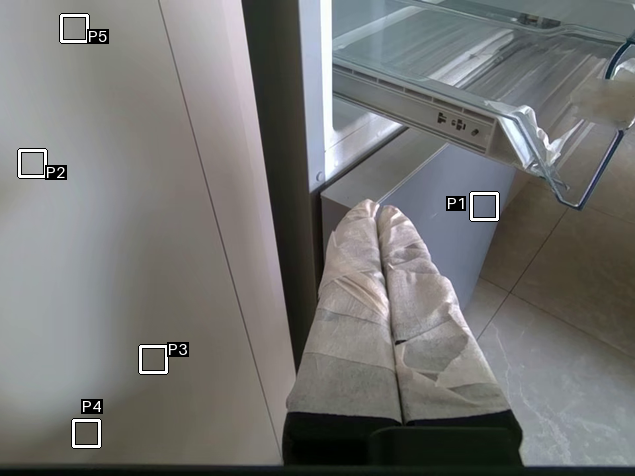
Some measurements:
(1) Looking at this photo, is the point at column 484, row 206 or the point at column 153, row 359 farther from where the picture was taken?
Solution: the point at column 484, row 206
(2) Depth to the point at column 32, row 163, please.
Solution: roughly 10.0 in
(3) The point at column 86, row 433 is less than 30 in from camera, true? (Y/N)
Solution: Y
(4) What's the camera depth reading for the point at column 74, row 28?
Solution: roughly 9.3 in
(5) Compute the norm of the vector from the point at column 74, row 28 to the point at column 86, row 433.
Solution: roughly 13.1 in
